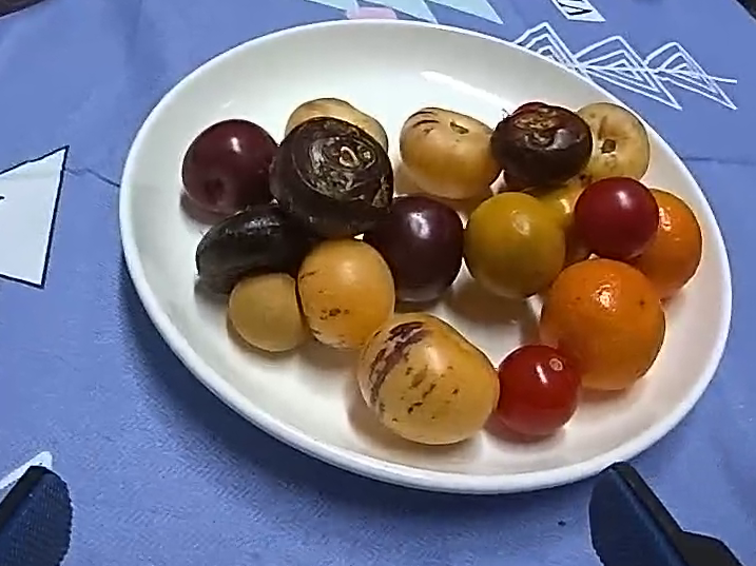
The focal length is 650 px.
With the camera turning leftward, would whatever is at the centre of the current view leave the shot later or earlier than the yellow tomato at pixel (514,245)?
(A) later
(B) earlier
=> A
If you flipped this picture across its vertical axis, on which side of the small red cherry tomato at pixel (537,390) would the wrinkled brown passion fruit at pixel (331,176) be: right or left?
(A) right
(B) left
=> A
If you swept your gaze across the photo from one side edge to the other, which edge, left or right, should you start from to reach the small red cherry tomato at pixel (537,390) as early as possible?
(A) right
(B) left
=> A
Nudge the yellow tomato at pixel (514,245) a little rightward in the picture: are the wrinkled brown passion fruit at pixel (331,176) and the yellow tomato at pixel (514,245) then further apart or closer together?
(A) further apart
(B) closer together
=> A
If someone blew on the round white ceramic plate at pixel (223,370) from the side facing away from the middle of the photo, which way would it drift in the image, left or right?
(A) left
(B) right
=> B
If the aim is to nudge the speckled yellow melon-like fruit at pixel (428,378) so it ends up further from the large orange mandarin at pixel (602,325), should the gripper contact the speckled yellow melon-like fruit at pixel (428,378) on its left or right side from the camera's perspective?
(A) right
(B) left
=> A
